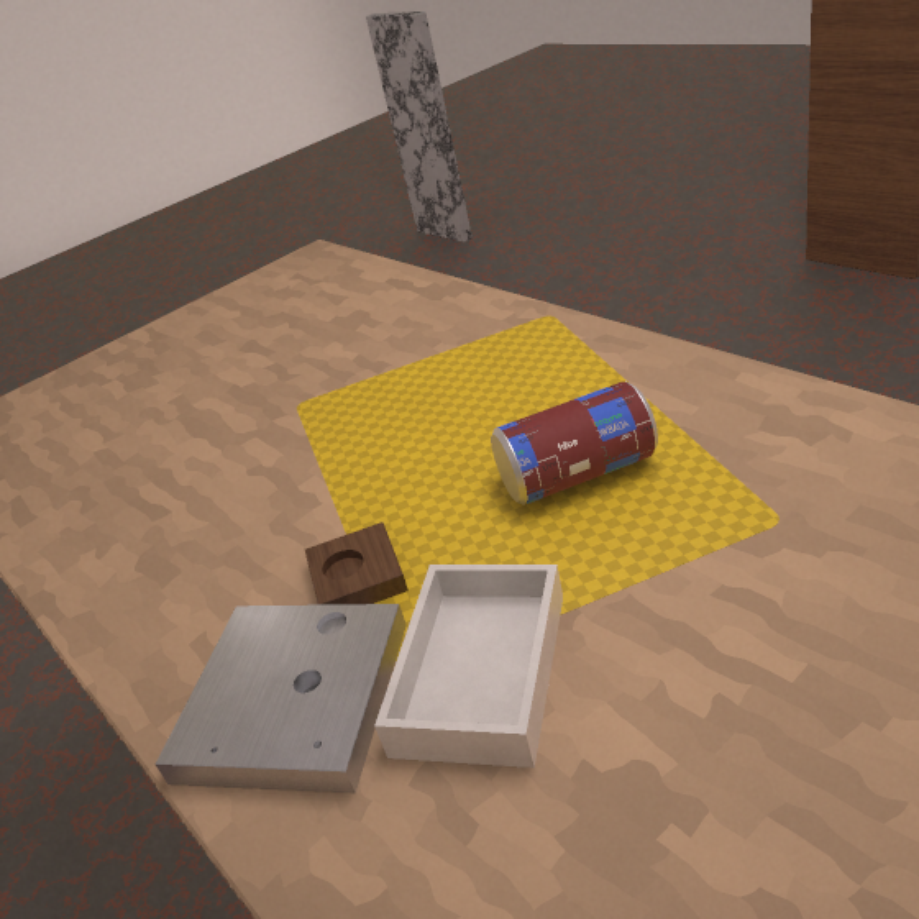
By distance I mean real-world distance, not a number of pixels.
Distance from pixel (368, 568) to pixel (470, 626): 10cm
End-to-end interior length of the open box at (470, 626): 13cm
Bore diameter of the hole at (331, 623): 2cm
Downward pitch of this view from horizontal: 35°
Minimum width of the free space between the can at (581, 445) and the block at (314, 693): 14cm
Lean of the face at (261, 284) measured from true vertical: 90°
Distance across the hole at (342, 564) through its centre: 3cm
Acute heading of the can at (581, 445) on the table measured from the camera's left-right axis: 19°
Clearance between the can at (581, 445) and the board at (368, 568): 11cm
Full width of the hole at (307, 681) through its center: 2cm
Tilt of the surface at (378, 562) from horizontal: 0°
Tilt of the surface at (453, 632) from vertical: 90°
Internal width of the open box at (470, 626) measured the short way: 8cm
